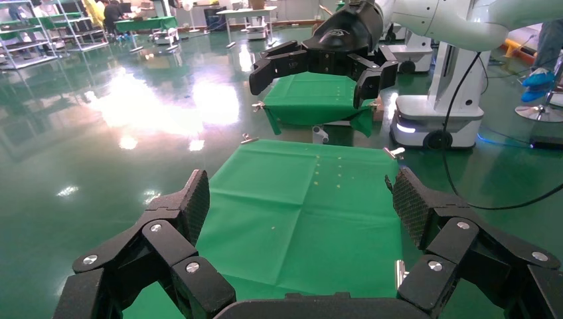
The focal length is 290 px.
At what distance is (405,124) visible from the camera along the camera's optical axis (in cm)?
209.1

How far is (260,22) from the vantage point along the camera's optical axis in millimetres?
6171

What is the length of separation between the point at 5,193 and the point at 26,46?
448.0cm

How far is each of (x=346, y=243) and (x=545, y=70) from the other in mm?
2665

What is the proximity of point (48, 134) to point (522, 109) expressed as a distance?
13.565 feet

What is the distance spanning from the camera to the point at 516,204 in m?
1.524

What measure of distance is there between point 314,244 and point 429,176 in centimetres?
143.1

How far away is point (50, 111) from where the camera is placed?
292.4cm

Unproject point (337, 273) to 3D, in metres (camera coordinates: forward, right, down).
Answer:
(0.636, 0.122, 0.244)

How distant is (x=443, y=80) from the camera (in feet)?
6.197

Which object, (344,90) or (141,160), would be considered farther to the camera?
(141,160)

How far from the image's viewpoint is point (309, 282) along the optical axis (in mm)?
618

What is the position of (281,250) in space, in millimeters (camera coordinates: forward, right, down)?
(688, -2, 209)

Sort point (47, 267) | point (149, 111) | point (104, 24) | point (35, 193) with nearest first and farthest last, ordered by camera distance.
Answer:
point (47, 267) < point (35, 193) < point (149, 111) < point (104, 24)

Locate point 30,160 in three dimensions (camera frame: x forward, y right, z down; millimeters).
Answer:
(2185, -1924, -20)

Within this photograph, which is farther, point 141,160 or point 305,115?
point 141,160

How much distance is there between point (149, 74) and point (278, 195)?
389.3cm

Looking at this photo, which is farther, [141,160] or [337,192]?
[141,160]

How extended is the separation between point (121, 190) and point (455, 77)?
227.3 cm

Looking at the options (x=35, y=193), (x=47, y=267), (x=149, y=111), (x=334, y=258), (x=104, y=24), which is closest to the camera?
(x=334, y=258)

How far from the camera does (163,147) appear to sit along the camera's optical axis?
92.37 inches

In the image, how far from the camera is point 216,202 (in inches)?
32.50

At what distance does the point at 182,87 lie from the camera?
11.583 feet
